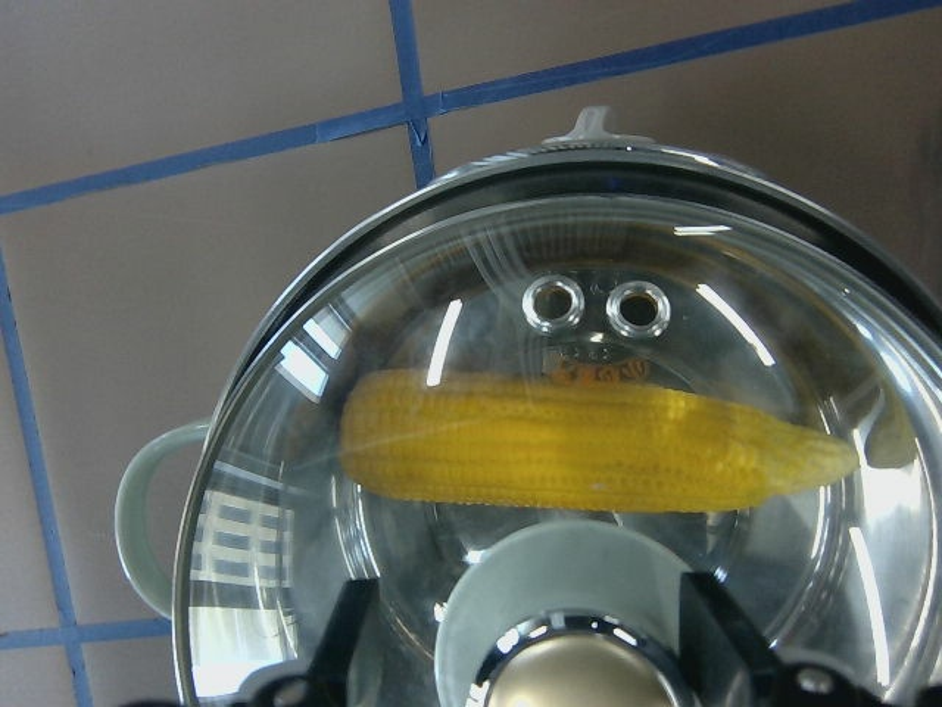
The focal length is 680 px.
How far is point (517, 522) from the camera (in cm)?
26.9
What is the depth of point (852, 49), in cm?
29.2
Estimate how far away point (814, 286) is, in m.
0.19
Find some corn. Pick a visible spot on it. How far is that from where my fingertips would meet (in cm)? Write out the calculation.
Where the fingertips would meet: pixel (525, 605), depth: about 16.0 cm
Corn: pixel (590, 442), depth: about 22.7 cm
Forward = object depth - fingertip depth = 22.7 - 16.0 = 6.7 cm
Right of the fingertips: about 2.6 cm
Down from the fingertips: about -2.9 cm
Distance = sqrt(forward^2 + right^2 + down^2) = sqrt(6.7^2 + 2.6^2 + (-2.9)^2) = 7.7 cm
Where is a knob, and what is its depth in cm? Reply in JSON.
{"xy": [574, 676], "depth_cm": 13.6}
